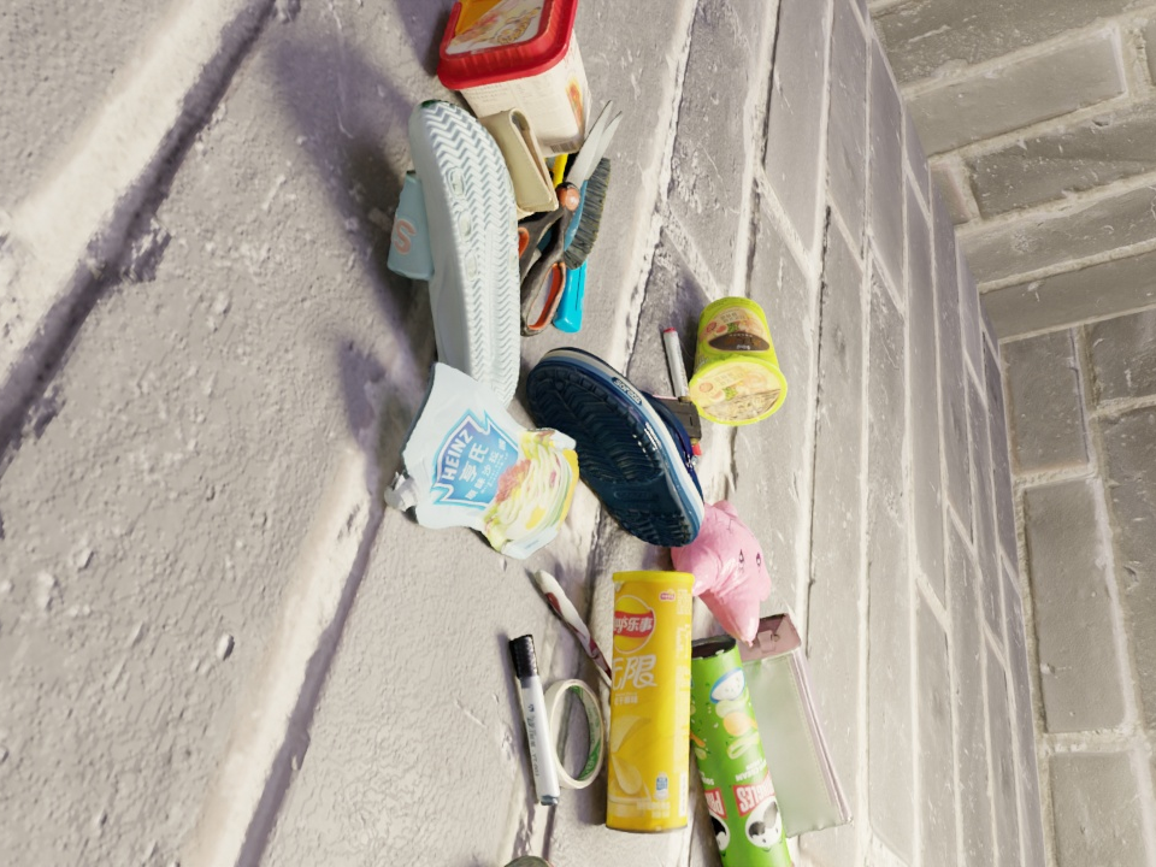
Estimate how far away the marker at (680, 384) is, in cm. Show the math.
Edges: (664, 328), (696, 455)
True span across the view ≈ 14.6 cm
Span in the image = √((696 - 664)² + (455 - 328)²) = 131 px
Focal length ≈ 1100 px
Depth = focal length · true span / span in the image = 1100 · 14.6 / 131 = 122.6 cm
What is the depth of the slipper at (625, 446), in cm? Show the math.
Edges: (547, 351), (697, 535)
True span across the view ≈ 21.4 cm
Span in the image = √((697 - 547)² + (535 - 351)²) = 237 px
Depth = focal length · true span / span in the image = 1100 · 21.4 / 237 = 99.3 cm
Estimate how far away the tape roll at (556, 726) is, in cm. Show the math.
Edges: (572, 679), (581, 789)
True span across the view ≈ 9.0 cm
Span in the image = √((581 - 572)² + (789 - 679)²) = 110 px
Depth = focal length · true span / span in the image = 1100 · 9.0 / 110 = 90.0 cm
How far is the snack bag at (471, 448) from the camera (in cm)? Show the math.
Edges: (408, 434), (573, 497)
True span across the view ≈ 13.2 cm
Span in the image = √((573 - 408)² + (497 - 434)²) = 177 px
Depth = focal length · true span / span in the image = 1100 · 13.2 / 177 = 82.0 cm
